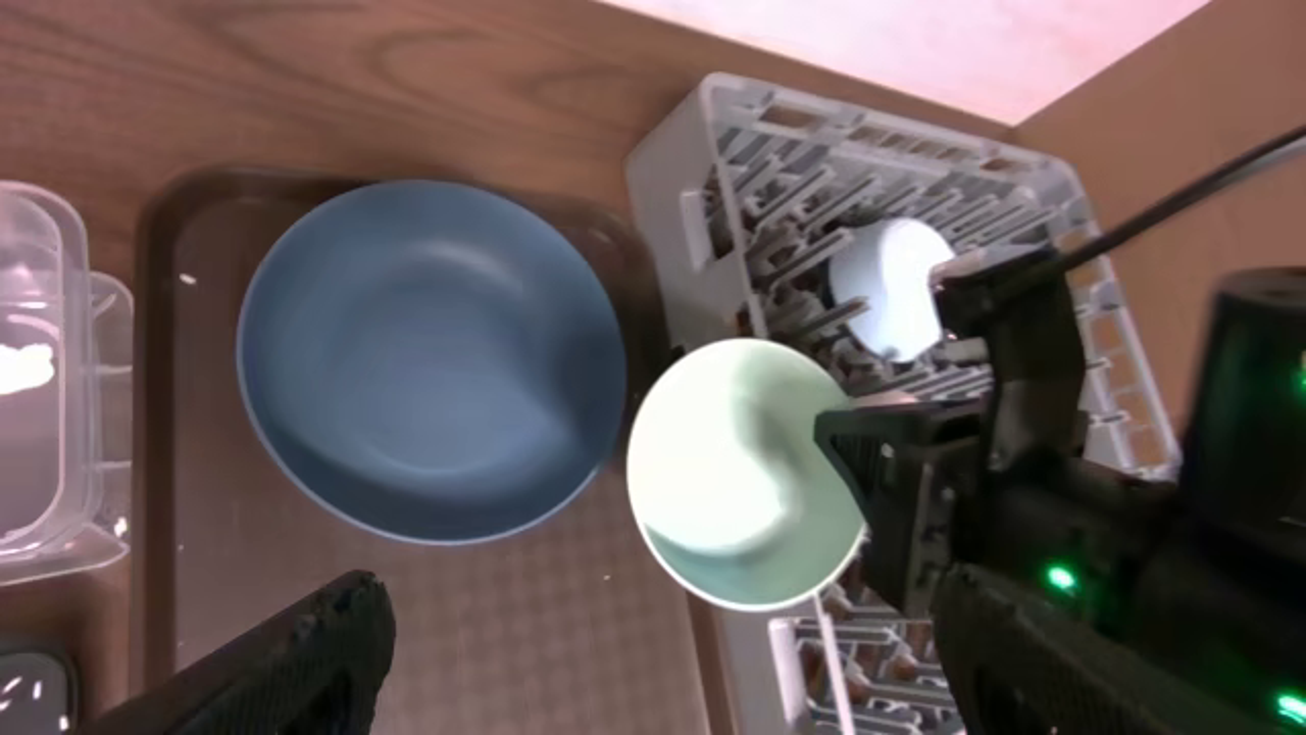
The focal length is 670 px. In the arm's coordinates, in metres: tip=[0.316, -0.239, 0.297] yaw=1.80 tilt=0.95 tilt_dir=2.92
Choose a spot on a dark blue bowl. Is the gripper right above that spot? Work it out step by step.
Dark blue bowl: pixel (433, 356)
Spot straight below the gripper: (344, 611)
Gap right in the picture ≈ 0.025 m
Gap up in the picture ≈ 0.144 m
Picture right, in the arm's axes = (cos(yaw), sin(yaw)) = (cos(1.80), sin(1.80)) = (-0.227, 0.974)
Picture up, in the arm's axes = (-sin(yaw), cos(yaw)) = (-0.974, -0.227)
Move = gap right × picture right + gap up × picture up = 0.025 × (-0.227, 0.974) + 0.144 × (-0.974, -0.227) = (-0.146, -0.008) m
Goal = tip + move = (0.316, -0.239) + (-0.146, -0.008) = (0.170, -0.247) m
Distance to move = √((-0.146)² + (-0.008)²) = 0.146 m
Lined up (within 0.02 m)? 0.146 ≥ 0.02, so no
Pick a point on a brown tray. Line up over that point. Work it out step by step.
Brown tray: pixel (545, 629)
Spot straight below the gripper: (344, 611)
Gap right in the picture ≈ 0.109 m
Gap up in the picture ≈ -0.008 m
Picture right, in the arm's axes = (cos(yaw), sin(yaw)) = (cos(1.80), sin(1.80)) = (-0.227, 0.974)
Picture up, in the arm's axes = (-sin(yaw), cos(yaw)) = (-0.974, -0.227)
Move = gap right × picture right + gap up × picture up = 0.109 × (-0.227, 0.974) + (-0.008) × (-0.974, -0.227) = (-0.017, 0.108) m
Goal = tip + move = (0.316, -0.239) + (-0.017, 0.108) = (0.299, -0.131) m
Distance to move = √((-0.017)² + 0.108²) = 0.109 m
Already lined up (within 0.02 m)? 0.109 ≥ 0.02, so no
